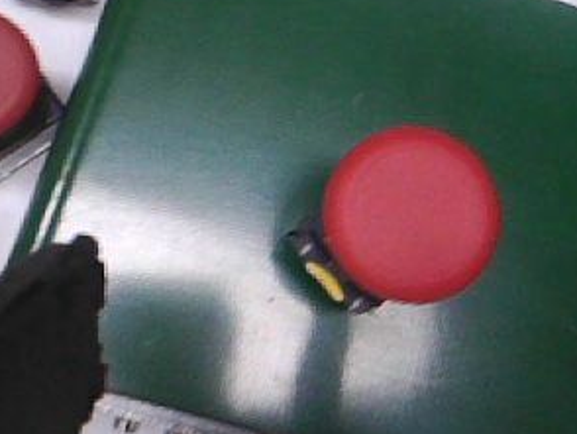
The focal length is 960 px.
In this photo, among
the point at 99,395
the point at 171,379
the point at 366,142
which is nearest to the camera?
the point at 99,395

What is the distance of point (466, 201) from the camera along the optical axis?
20.6 cm

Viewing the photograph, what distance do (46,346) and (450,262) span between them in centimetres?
11.8

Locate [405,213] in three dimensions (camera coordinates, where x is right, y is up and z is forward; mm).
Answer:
(25, 1, 205)

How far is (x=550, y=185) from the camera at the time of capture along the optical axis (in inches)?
11.14

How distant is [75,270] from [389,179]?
108 mm

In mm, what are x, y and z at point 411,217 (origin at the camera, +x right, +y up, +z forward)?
(26, 0, 205)

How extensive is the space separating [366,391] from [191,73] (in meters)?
0.101

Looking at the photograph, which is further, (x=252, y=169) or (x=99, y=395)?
(x=252, y=169)

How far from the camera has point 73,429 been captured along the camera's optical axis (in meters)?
0.110

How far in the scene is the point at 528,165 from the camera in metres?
0.283

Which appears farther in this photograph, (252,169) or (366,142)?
(252,169)

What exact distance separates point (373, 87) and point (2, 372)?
0.657 ft

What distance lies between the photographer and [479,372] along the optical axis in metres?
0.278

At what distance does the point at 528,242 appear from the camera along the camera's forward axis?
0.281 meters

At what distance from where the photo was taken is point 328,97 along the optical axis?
28.0cm

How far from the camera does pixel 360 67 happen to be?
28.1 centimetres

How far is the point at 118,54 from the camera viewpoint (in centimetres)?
27.6

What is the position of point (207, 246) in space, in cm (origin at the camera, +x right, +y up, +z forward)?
(-2.2, -0.8, 27.4)

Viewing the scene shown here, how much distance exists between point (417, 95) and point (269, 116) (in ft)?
0.144

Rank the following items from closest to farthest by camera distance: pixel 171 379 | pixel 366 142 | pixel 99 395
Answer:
pixel 99 395 < pixel 366 142 < pixel 171 379

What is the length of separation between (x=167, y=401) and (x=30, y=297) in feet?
0.576

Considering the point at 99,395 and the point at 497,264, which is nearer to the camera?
the point at 99,395
